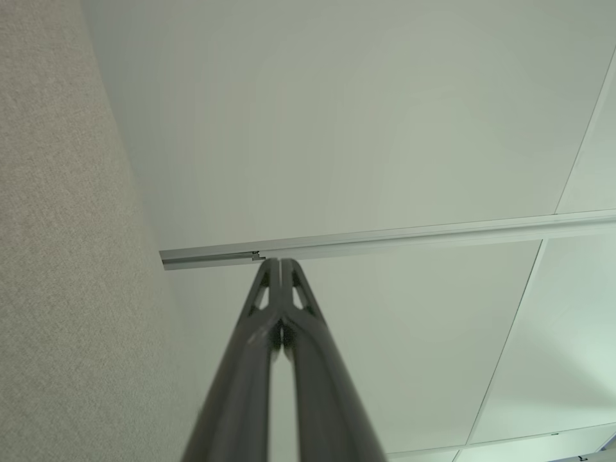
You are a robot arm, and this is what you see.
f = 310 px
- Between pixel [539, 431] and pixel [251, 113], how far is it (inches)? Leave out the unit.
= 69.4
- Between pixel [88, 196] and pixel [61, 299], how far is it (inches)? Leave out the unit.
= 4.0
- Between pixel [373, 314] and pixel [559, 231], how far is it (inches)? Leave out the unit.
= 21.1
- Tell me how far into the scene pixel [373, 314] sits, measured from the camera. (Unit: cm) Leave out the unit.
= 92.9
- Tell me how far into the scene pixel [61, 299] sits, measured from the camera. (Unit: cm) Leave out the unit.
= 20.9
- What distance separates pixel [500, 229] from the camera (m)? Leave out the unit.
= 0.838
